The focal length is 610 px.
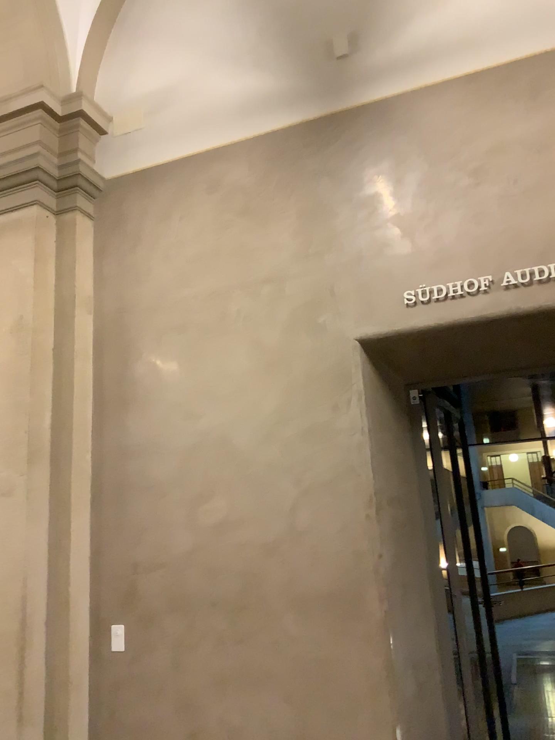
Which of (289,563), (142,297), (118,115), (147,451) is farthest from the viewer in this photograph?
(118,115)

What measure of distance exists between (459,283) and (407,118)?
1104 mm

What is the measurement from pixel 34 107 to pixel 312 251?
231 centimetres

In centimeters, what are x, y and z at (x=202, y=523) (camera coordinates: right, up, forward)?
(-43, -94, 360)

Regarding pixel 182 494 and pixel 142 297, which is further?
pixel 142 297

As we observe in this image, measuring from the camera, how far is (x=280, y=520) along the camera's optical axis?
135 inches

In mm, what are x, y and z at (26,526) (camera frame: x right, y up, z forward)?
(-1496, -980, 3676)

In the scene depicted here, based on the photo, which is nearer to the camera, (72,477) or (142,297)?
(72,477)

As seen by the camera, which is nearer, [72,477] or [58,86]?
[72,477]

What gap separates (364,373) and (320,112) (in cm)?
172

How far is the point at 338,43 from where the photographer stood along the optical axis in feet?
13.1

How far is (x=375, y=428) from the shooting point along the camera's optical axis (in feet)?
11.4

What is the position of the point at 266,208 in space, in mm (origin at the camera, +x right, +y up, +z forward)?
(-66, 980, 3914)

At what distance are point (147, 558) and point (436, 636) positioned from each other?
176cm

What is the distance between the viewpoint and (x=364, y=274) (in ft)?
11.7

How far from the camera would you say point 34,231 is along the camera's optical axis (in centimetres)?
417

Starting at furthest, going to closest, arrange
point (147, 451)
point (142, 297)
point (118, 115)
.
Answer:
point (118, 115), point (142, 297), point (147, 451)

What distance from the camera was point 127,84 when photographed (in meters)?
4.55

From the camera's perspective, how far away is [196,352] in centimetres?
387

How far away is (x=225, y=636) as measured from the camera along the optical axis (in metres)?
3.41

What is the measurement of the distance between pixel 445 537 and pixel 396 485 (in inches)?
40.9

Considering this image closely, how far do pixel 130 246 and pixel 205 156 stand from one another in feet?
2.62

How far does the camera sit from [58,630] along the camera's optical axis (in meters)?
3.62
